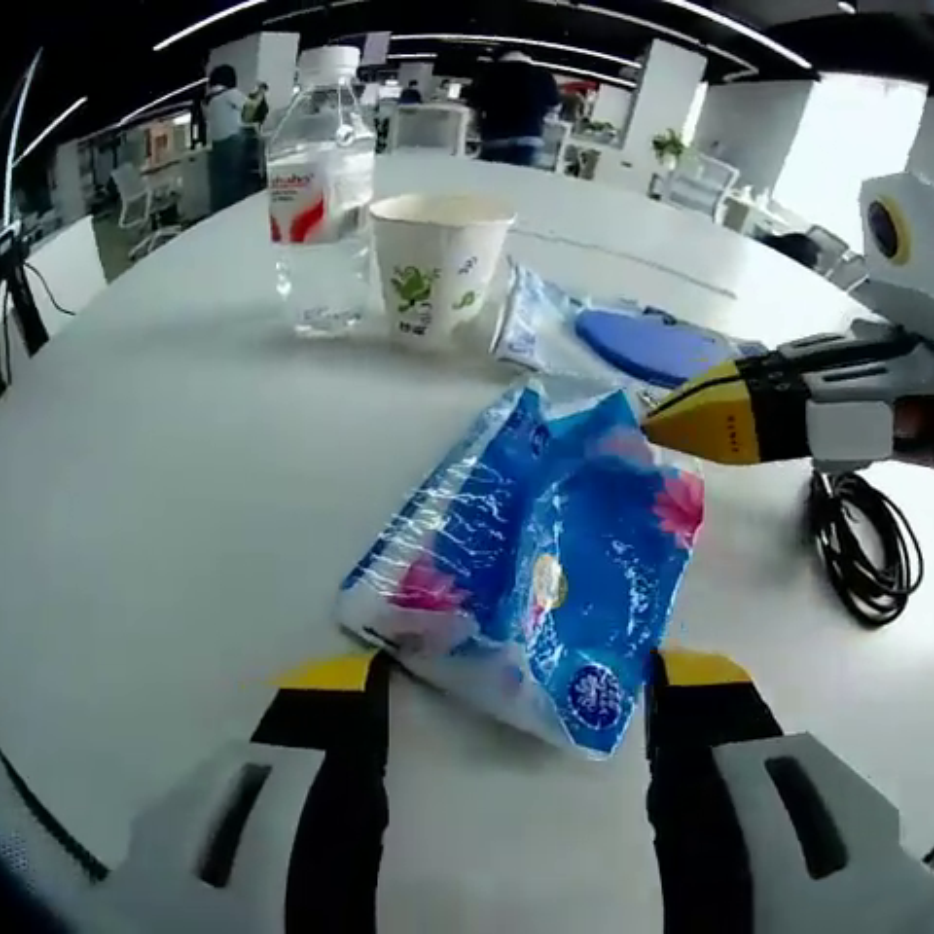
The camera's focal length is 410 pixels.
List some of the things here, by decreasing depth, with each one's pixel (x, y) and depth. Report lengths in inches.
1. green potted plant: [668, 146], 89.5 in
2. white office chair: [699, 181], 85.1 in
3. white office chair: [555, 139], 80.1 in
4. blue white plastic package: [545, 327], 9.4 in
5. paper cup: [438, 257], 6.9 in
6. clear plastic bottle: [322, 154], 5.5 in

